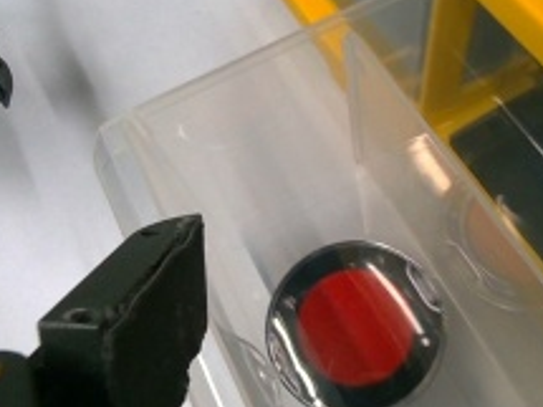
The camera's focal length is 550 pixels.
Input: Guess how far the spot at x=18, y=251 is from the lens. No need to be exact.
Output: The spot at x=18, y=251 sits 26 cm from the camera.
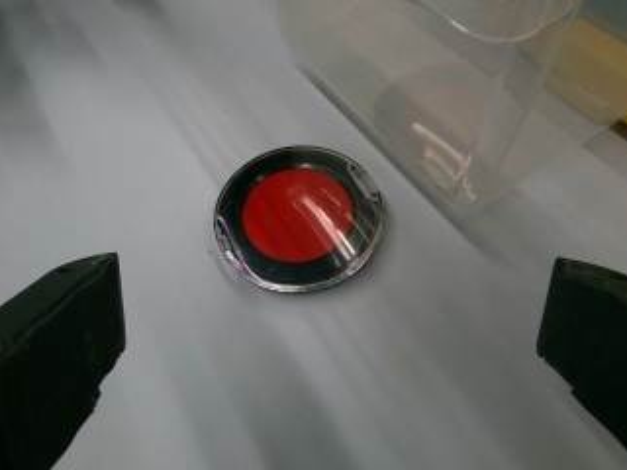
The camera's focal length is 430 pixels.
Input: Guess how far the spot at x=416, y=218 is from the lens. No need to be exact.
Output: The spot at x=416, y=218 sits 16 cm from the camera.
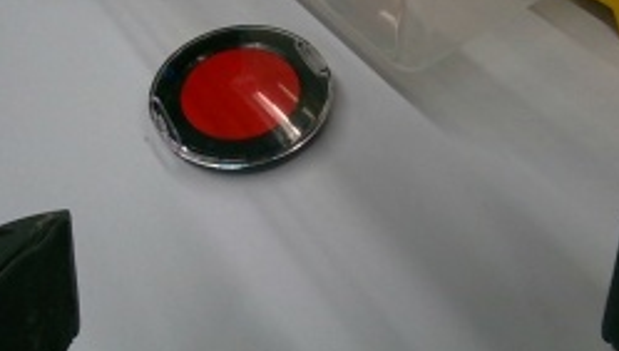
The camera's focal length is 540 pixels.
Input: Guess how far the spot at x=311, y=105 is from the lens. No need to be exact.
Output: The spot at x=311, y=105 sits 18 cm from the camera.
